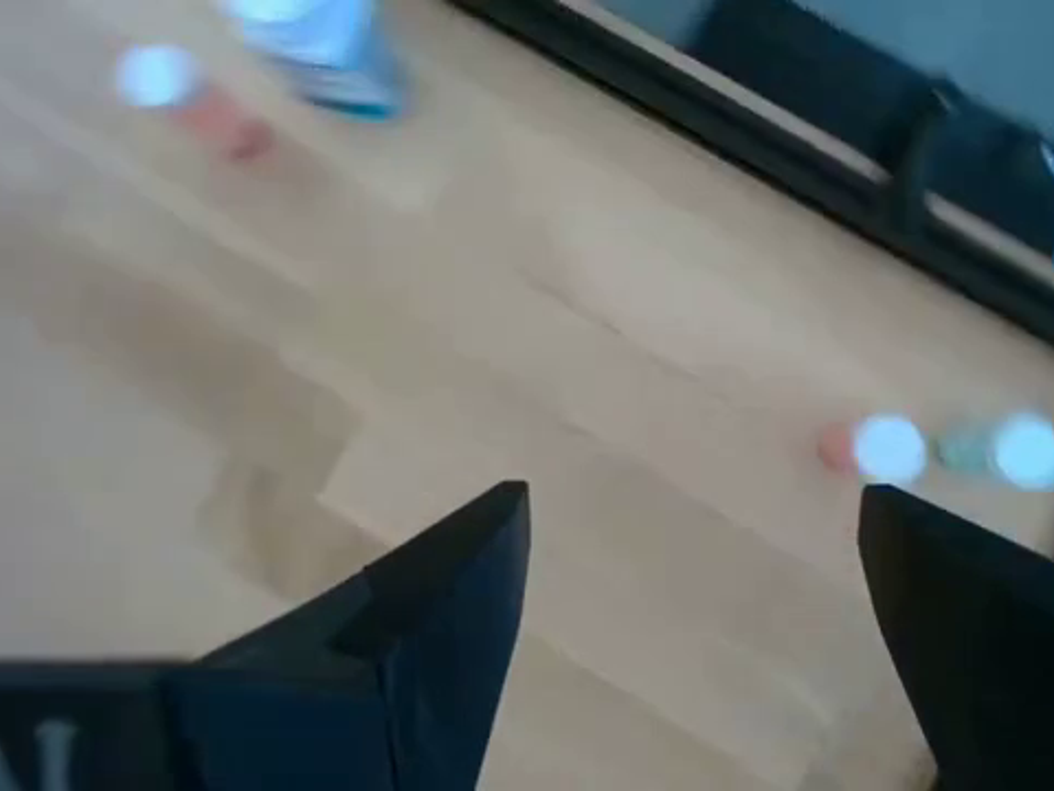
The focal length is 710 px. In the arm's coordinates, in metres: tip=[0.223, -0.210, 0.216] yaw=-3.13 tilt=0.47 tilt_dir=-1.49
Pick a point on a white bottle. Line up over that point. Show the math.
White bottle: at (319, 40)
Going straight down, the gripper lands at: (668, 485)
Offset right in the picture ≈ -0.142 m
Offset up in the picture ≈ 0.178 m
Picture right, in the arm's axes = (cos(yaw), sin(yaw)) = (cos(-3.13), sin(-3.13)) = (-1.000, -0.012)
Picture up, in the arm's axes = (-sin(yaw), cos(yaw)) = (0.012, -1.000)
Move = offset right × picture right + offset up × picture up = -0.142 × (-1.000, -0.012) + 0.178 × (0.012, -1.000) = (0.144, -0.176) m
Goal = tip + move = (0.223, -0.210) + (0.144, -0.176) = (0.367, -0.386) m
Distance to move = √(0.144² + (-0.176)²) = 0.227 m
Already lined up (within 0.02 m)? 0.227 ≥ 0.02, so no
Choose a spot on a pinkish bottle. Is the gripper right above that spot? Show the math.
Pinkish bottle: at (163, 86)
Going straight down, the gripper lands at: (668, 485)
Offset right in the picture ≈ -0.208 m
Offset up in the picture ≈ 0.161 m
Picture right, in the arm's axes = (cos(yaw), sin(yaw)) = (cos(-3.13), sin(-3.13)) = (-1.000, -0.012)
Picture up, in the arm's axes = (-sin(yaw), cos(yaw)) = (0.012, -1.000)
Move = offset right × picture right + offset up × picture up = -0.208 × (-1.000, -0.012) + 0.161 × (0.012, -1.000) = (0.210, -0.159) m
Goal = tip + move = (0.223, -0.210) + (0.210, -0.159) = (0.433, -0.369) m
Distance to move = √(0.210² + (-0.159)²) = 0.263 m
Lined up (within 0.02 m)? 0.263 ≥ 0.02, so no
